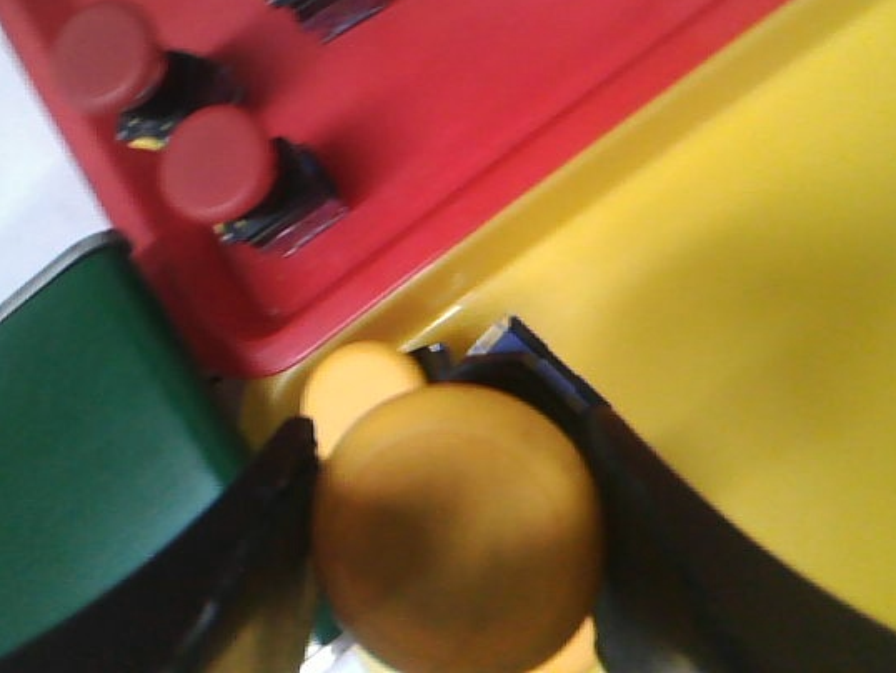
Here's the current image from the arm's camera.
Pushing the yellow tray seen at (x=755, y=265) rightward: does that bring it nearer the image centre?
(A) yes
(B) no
(B)
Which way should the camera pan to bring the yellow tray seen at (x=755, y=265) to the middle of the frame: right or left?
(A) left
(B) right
(B)
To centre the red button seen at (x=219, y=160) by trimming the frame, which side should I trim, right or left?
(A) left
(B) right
(B)
